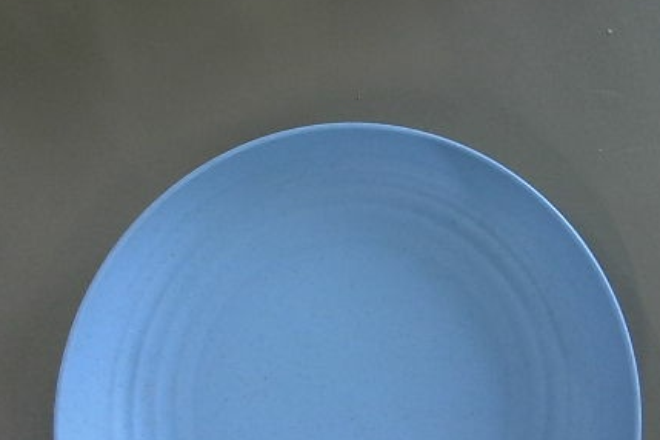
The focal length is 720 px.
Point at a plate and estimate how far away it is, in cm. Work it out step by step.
Location: (350, 343)
Opposite edges: (70, 333), (628, 333)
Size in pixels = 628 - 70 = 558 px
Physical size ≈ 22.3 cm
Depth = focal length * physical size / size in pixels = 720 * 22.3 / 558 = 28.8 cm
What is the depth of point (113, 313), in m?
0.285
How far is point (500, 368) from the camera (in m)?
0.304
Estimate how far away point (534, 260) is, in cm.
30.4
